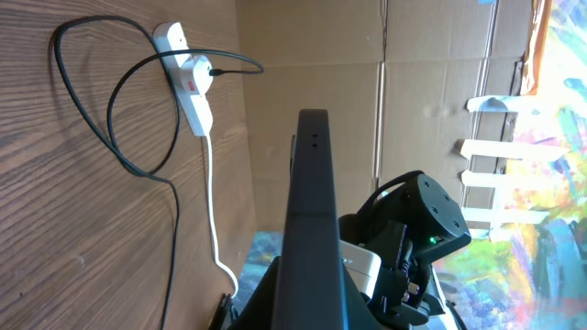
If I'm looking through this camera, how far away is pixel (x=261, y=302)?
approx. 6.5 centimeters
Depth-wise, which is further back, pixel (x=171, y=67) or pixel (x=282, y=194)?
pixel (x=282, y=194)
ok so pixel (x=73, y=190) and pixel (x=538, y=243), which one is further away from the camera in this shot
pixel (x=538, y=243)
